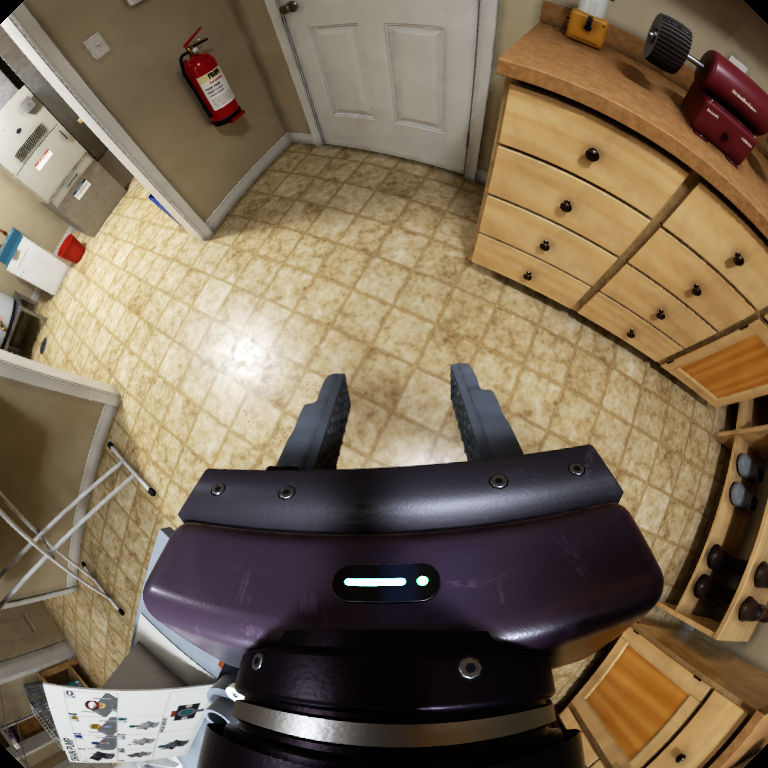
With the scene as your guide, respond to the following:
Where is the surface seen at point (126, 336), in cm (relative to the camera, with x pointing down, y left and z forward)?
(-27.1, 147.0, 138.0)

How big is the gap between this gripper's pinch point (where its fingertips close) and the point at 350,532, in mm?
108

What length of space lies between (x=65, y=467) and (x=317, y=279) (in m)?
1.67

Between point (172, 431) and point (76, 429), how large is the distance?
61.2cm

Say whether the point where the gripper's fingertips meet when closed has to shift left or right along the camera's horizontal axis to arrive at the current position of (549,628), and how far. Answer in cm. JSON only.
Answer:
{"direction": "right", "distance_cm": 1.9}

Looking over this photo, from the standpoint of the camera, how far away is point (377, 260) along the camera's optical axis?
128.3 centimetres

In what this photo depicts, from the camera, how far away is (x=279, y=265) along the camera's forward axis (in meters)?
1.33

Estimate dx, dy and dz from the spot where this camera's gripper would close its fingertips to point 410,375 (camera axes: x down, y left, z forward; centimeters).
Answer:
(-3.2, -9.0, 100.1)

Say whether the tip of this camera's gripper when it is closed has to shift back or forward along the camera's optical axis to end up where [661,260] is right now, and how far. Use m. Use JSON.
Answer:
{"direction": "forward", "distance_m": 0.409}

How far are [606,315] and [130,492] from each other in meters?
2.25

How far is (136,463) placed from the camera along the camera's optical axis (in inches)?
47.76

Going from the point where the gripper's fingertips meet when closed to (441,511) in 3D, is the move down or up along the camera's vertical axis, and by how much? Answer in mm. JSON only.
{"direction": "down", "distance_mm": 26}

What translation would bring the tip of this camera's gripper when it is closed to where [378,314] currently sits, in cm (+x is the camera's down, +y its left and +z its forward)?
(-27.4, 2.9, 106.5)

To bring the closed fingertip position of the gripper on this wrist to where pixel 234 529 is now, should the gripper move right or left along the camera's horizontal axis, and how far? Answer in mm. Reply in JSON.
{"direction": "left", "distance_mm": 42}

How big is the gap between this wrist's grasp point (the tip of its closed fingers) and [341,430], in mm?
41

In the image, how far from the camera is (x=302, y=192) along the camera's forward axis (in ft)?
4.69

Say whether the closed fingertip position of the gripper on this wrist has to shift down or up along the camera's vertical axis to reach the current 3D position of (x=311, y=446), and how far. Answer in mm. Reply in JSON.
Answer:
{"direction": "down", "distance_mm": 21}

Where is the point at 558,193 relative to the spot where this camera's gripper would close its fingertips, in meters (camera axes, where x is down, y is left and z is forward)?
(-0.482, -0.433, 0.452)

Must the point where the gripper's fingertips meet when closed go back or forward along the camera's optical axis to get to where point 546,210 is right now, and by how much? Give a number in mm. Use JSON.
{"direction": "forward", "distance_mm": 528}

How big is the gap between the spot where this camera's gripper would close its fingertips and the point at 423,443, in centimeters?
97.7
